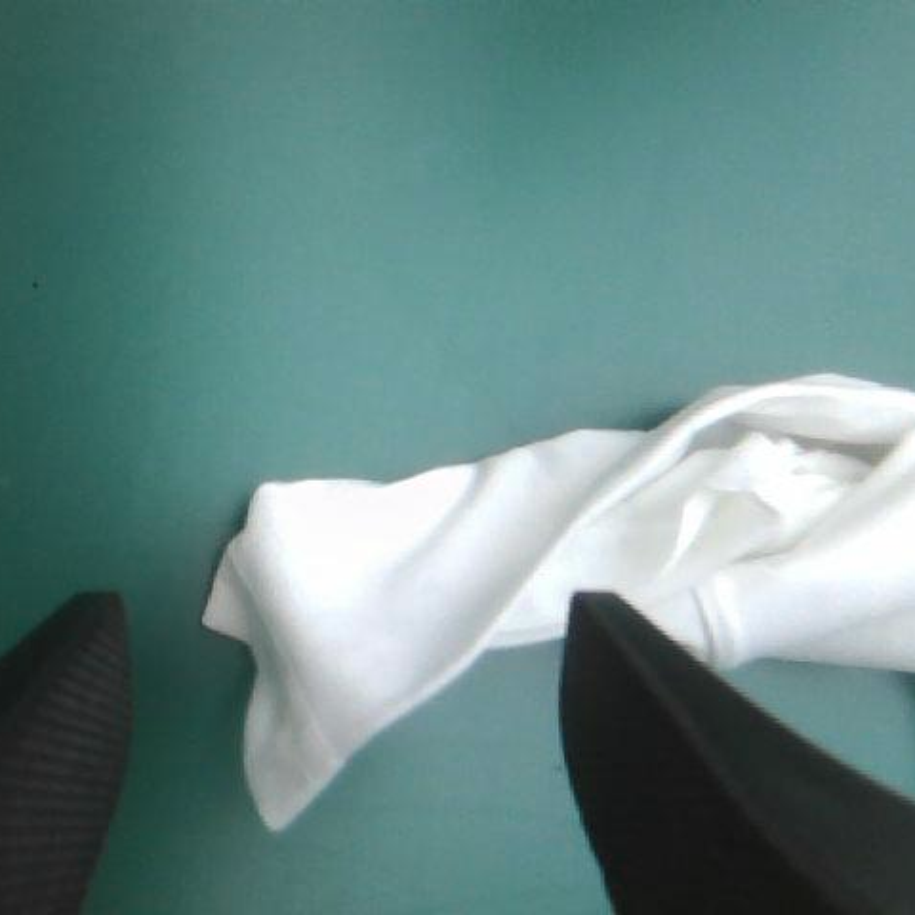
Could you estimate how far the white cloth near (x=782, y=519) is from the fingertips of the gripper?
~0.114 meters
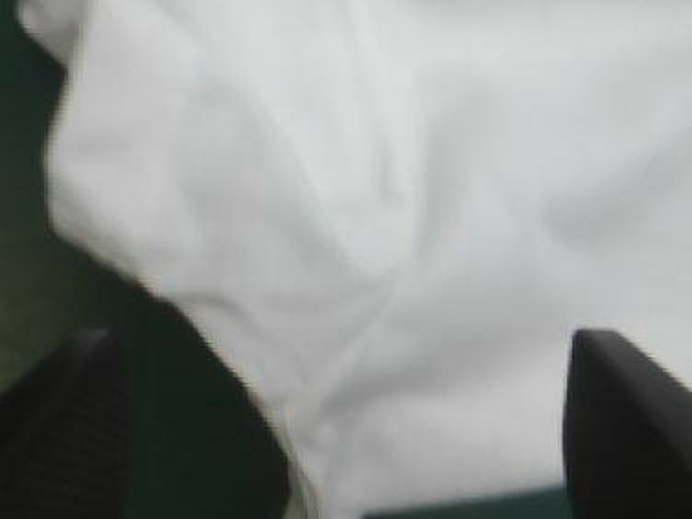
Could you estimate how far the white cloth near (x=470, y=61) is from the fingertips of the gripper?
~0.116 meters
